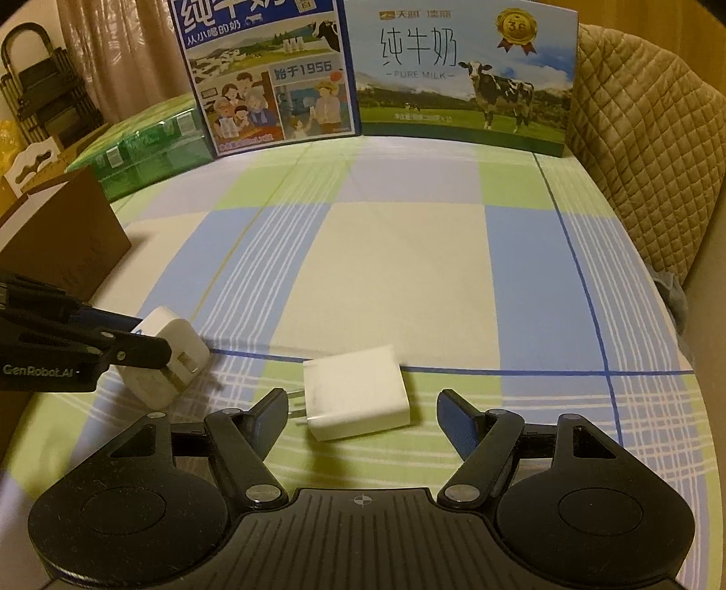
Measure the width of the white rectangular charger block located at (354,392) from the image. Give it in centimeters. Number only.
5.0
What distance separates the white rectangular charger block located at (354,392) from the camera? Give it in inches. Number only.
6.5
